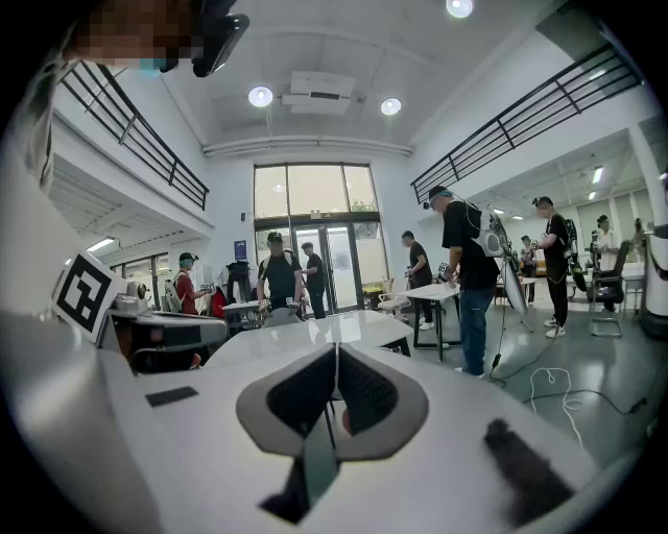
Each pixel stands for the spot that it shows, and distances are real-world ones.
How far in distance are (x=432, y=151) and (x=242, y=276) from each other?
5920 mm

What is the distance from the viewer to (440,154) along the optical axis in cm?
324.9

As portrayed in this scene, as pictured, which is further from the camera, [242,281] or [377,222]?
[377,222]

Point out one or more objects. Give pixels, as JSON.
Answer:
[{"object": "table", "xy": [314, 335]}]

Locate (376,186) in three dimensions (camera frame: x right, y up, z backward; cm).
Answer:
(118.8, 250.5, -446.5)

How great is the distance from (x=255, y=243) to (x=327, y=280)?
210.4cm

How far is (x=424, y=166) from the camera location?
3935 millimetres

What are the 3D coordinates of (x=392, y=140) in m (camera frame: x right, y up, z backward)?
(1.769, 4.076, -4.084)

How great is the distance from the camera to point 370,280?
4.430 metres

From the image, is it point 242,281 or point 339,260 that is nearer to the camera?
point 242,281

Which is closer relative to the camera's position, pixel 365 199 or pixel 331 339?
pixel 331 339

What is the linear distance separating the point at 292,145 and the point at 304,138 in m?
0.389

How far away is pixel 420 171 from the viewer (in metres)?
4.161

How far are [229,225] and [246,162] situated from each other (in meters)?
1.966

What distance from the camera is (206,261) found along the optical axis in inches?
126.12

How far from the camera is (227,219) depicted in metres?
3.414

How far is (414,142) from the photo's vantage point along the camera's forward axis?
3.985 metres

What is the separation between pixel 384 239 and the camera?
4.498 meters
